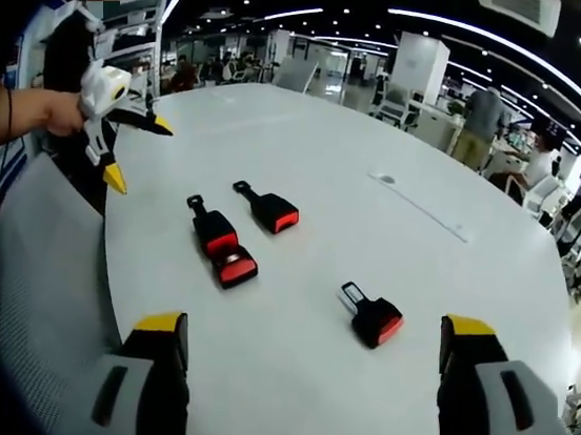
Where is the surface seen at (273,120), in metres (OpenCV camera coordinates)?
(-0.071, -0.377, 0.808)

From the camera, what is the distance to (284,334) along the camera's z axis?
22.3cm

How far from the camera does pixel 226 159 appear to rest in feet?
1.70

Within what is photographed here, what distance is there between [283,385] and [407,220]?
36.9 cm

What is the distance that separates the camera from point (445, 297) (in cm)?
26.4

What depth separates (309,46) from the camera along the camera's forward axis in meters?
4.91

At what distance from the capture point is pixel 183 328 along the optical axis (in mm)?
97

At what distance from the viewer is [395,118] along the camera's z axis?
273.2 centimetres

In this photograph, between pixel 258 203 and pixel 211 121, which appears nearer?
pixel 258 203

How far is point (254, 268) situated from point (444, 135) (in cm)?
331.1

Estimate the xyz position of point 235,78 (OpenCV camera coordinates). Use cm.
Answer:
(-140.4, -341.4, 459.4)

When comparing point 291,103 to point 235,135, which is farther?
point 291,103

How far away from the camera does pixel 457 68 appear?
12.881 ft

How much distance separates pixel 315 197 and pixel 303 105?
85.3 cm

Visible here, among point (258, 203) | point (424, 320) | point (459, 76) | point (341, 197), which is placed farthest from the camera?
point (459, 76)

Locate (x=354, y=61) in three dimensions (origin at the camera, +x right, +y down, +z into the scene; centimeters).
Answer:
(173.9, -449.7, 505.6)

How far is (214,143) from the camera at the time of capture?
59.1 centimetres

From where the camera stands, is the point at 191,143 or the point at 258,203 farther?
the point at 191,143

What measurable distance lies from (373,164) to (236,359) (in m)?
0.57

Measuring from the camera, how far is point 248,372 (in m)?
0.18

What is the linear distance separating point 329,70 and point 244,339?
654.6 centimetres

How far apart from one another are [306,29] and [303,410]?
826.8cm

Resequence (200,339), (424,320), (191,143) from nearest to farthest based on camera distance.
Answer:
(200,339) < (424,320) < (191,143)
